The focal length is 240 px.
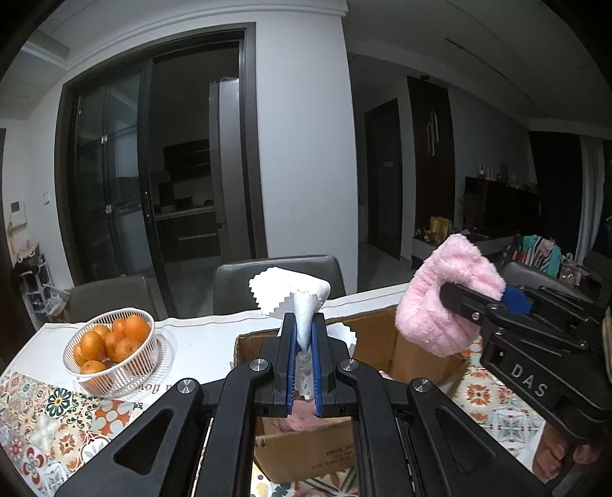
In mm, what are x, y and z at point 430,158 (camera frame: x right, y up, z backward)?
(1421, 1142, -2180)

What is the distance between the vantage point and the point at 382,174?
297.4 cm

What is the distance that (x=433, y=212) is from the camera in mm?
2397

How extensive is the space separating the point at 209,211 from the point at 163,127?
1.54 meters

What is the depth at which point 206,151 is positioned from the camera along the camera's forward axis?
2.88 metres

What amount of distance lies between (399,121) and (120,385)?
10.240 ft

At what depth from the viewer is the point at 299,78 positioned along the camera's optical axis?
3.593 ft

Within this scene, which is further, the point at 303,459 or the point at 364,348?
the point at 364,348

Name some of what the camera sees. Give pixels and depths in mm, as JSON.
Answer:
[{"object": "white zigzag-edged cloth", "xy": [291, 296], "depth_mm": 133}]

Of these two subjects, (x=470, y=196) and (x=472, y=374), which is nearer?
(x=472, y=374)

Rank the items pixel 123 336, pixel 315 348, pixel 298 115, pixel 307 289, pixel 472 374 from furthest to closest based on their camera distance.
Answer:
1. pixel 298 115
2. pixel 123 336
3. pixel 472 374
4. pixel 307 289
5. pixel 315 348

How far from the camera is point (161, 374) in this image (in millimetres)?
368

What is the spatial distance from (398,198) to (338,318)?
2.79 m

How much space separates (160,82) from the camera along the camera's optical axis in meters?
1.73

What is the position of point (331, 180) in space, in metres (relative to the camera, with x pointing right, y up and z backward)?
(0.168, 0.474, -1.342)

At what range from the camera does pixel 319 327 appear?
0.11 metres

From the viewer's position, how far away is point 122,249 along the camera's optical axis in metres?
1.28

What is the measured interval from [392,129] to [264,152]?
2.10 metres
